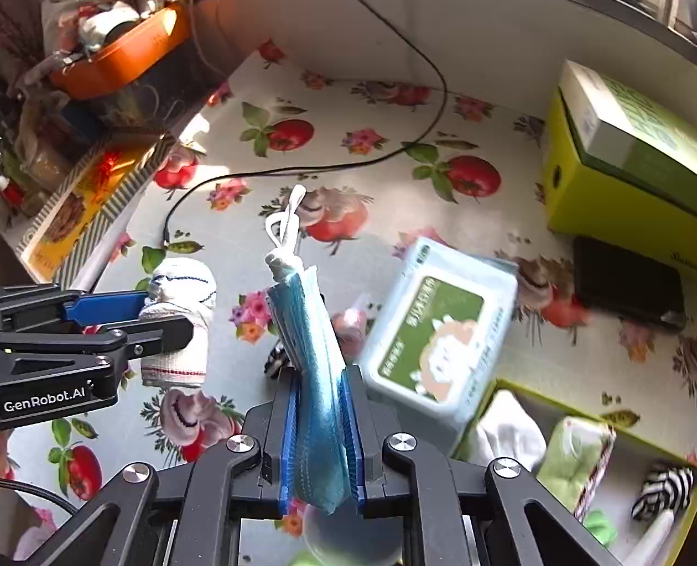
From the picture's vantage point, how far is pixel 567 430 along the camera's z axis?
0.649ft

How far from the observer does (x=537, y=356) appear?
0.260 m

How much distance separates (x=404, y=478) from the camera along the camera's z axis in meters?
0.072

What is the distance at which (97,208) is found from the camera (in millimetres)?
448

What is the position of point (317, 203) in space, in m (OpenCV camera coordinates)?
(-0.034, -0.088, 0.368)

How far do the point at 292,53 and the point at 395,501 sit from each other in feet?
1.902

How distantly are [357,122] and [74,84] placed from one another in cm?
50.6

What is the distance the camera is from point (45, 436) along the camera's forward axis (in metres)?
0.270

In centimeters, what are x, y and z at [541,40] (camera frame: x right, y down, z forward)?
(24.1, -28.9, 28.2)

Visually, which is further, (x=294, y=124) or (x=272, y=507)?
(x=294, y=124)

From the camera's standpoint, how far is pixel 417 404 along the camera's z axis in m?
0.197

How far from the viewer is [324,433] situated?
10.3 cm

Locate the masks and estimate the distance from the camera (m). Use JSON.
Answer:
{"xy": [311, 356], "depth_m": 0.111}

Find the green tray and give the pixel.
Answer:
(676,541)

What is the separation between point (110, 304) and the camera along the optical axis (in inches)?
6.61

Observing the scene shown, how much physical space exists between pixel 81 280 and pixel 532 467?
57.9 cm

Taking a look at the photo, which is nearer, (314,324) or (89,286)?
(314,324)

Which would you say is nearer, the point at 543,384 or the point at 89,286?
the point at 543,384

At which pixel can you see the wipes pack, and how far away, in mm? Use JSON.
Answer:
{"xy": [433, 339], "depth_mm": 215}

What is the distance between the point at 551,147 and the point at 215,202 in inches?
16.12
